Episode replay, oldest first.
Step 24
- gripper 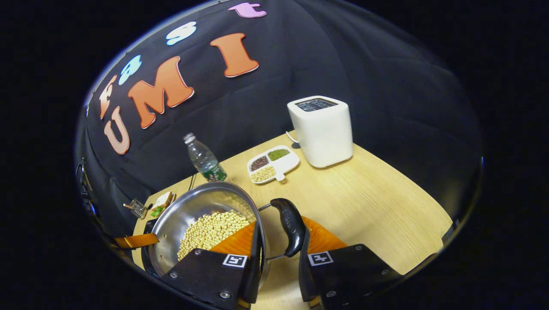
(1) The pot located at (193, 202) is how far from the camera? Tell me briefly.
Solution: 230 mm.
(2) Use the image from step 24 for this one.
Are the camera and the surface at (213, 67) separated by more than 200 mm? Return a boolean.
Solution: True
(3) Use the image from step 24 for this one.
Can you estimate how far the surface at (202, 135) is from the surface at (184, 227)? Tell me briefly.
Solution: approx 472 mm
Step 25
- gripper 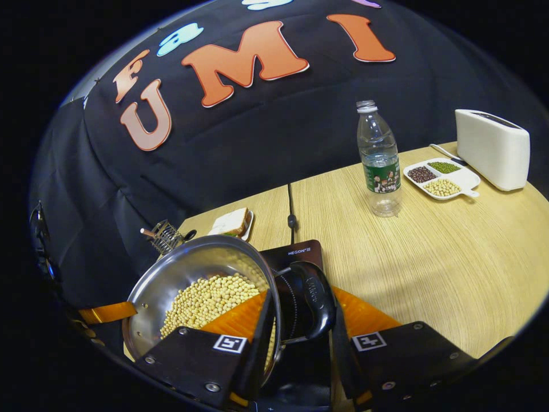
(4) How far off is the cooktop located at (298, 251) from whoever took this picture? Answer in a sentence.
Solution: It's 251 mm away.
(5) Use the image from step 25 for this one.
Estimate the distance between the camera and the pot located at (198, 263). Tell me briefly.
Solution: 241 mm, roughly.
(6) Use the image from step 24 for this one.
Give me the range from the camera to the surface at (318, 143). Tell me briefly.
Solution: Estimated at 287 mm.
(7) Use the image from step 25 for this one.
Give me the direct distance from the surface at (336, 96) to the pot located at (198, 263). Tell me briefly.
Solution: About 571 mm.
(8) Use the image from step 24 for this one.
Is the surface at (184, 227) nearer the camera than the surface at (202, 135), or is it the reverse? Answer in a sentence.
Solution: The surface at (184, 227) is in front.
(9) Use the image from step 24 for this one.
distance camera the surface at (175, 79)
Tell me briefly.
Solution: About 381 mm.
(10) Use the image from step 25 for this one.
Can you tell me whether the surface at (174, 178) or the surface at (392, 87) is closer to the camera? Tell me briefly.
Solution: The surface at (392, 87), by the look of it.
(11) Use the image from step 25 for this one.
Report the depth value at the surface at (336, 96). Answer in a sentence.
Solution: The camera is 422 mm from the surface at (336, 96).
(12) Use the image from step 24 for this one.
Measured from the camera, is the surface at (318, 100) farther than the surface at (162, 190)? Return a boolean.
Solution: False
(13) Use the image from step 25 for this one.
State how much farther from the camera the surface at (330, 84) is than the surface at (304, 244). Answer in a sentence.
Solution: That's about 141 mm.
